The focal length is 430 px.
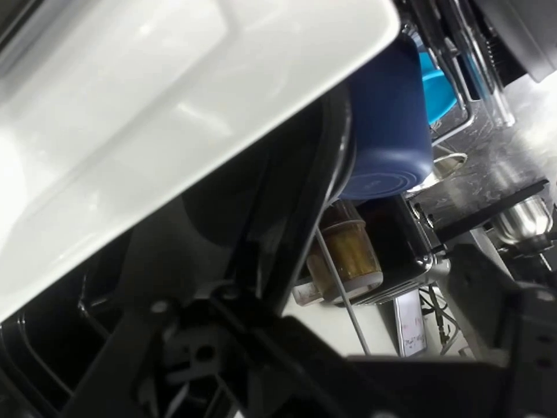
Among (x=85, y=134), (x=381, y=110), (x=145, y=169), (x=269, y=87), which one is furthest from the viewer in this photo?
(x=381, y=110)

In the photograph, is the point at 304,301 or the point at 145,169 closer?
the point at 145,169

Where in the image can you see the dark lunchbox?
(311,173)

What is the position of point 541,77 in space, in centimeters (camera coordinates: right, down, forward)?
(11.1, -5.5, 17.9)

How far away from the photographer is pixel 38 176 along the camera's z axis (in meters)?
0.163

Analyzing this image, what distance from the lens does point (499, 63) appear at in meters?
0.190

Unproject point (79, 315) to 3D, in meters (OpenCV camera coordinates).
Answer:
(-0.115, 0.062, 0.247)

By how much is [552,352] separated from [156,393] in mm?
87

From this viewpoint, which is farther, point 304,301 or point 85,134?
point 304,301

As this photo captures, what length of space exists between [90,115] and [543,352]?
0.153 meters

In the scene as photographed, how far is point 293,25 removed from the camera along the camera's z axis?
0.104m

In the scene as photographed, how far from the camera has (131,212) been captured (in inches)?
4.82

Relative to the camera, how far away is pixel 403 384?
0.088 meters

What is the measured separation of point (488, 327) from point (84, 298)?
21.2cm

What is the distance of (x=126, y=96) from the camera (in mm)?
146

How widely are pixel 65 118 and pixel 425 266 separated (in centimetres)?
87.2

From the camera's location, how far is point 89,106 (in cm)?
15.6

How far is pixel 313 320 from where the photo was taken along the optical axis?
0.902 metres
